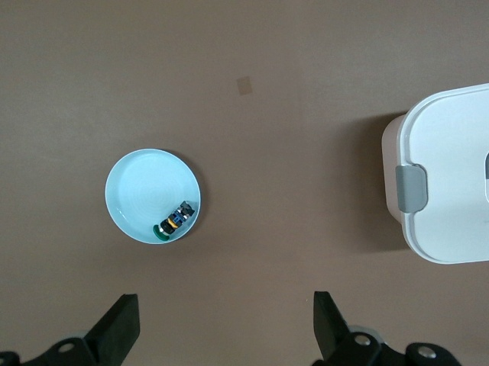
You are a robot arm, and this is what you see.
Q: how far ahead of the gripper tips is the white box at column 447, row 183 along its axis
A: 23.0 centimetres.
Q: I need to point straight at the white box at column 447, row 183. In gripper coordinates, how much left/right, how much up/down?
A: Right: 27.6 centimetres; up: 4.6 centimetres.
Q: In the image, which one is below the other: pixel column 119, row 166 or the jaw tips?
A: The jaw tips.
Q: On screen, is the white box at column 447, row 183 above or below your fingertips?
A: Above.
